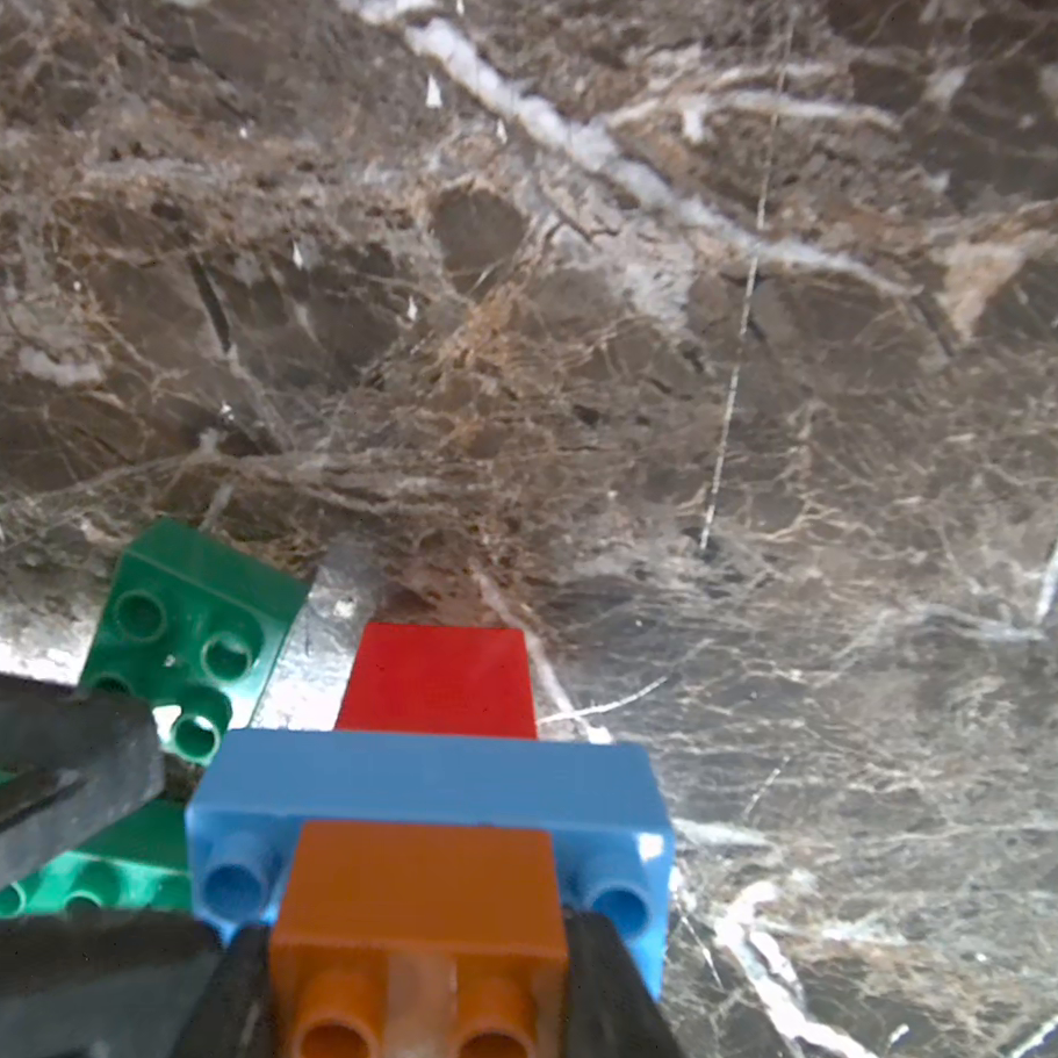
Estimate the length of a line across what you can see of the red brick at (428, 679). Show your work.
Actual span ≈ 3.2 cm
Endpoints: (350, 676), (531, 684)
Span in the image = √((531 − 350)² + (684 − 676)²) = 181 px
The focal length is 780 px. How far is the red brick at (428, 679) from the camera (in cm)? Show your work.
Depth = focal length × actual span ÷ span in the image = 780 × 3.2 ÷ 181 = 13.8 cm
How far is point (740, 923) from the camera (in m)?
0.171
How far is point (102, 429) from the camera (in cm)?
15.0
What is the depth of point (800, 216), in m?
0.133
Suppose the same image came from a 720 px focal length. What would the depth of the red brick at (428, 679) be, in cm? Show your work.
Depth = focal length × actual span ÷ span in the image = 720 × 3.2 ÷ 181 = 12.7 cm
